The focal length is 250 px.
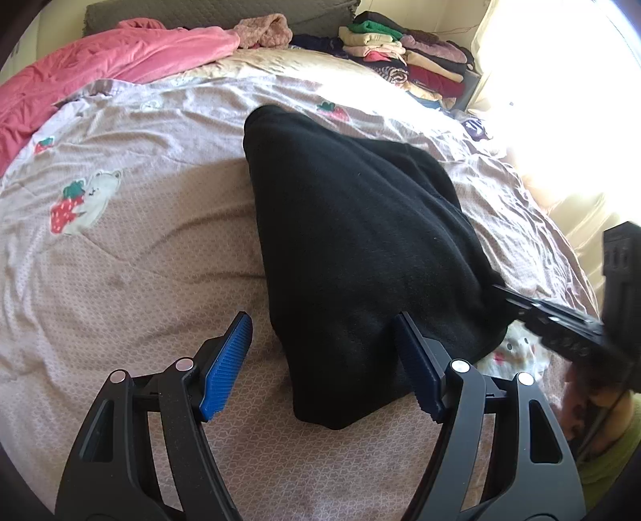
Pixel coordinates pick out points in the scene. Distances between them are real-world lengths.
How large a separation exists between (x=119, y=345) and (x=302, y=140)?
18.3 cm

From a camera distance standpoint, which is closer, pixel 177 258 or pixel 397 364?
pixel 397 364

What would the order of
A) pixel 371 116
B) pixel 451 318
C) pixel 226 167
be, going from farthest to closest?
pixel 371 116
pixel 226 167
pixel 451 318

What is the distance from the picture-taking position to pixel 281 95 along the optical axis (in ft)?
1.200

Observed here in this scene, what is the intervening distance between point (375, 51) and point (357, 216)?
66.61 inches

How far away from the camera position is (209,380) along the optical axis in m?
0.065

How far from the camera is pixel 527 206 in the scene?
1.296 feet

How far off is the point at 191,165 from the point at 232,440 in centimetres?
23.7

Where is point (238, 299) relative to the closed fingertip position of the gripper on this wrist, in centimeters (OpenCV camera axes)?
(-5.1, -0.7, 1.8)

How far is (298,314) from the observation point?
4.14 inches

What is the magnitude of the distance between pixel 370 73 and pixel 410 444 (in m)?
1.349

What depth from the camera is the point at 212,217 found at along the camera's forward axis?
0.588 ft

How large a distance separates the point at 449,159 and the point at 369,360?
431mm

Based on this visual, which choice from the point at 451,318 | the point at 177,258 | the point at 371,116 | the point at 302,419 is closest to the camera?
the point at 302,419

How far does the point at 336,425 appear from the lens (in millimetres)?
96

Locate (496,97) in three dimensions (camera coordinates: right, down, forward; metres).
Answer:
(1.243, -1.116, 1.131)

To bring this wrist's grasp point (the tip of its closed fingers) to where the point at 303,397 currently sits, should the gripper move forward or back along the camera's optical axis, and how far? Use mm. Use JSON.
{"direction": "back", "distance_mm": 34}

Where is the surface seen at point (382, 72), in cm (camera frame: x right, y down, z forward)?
(39.7, -116.3, 121.6)

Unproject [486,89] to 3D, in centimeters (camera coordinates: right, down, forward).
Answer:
(121.1, -121.8, 118.2)

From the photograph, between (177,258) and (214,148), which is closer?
(177,258)

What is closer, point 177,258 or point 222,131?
point 177,258

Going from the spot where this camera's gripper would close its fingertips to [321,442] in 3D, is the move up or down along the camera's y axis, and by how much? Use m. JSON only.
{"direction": "down", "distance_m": 0.065}

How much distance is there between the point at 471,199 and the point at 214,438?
15.06 inches

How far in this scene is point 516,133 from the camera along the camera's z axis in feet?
3.964

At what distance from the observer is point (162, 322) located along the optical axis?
124 mm

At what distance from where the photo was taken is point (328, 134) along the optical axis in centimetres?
18.5

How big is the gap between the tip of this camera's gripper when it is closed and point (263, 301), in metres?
0.042
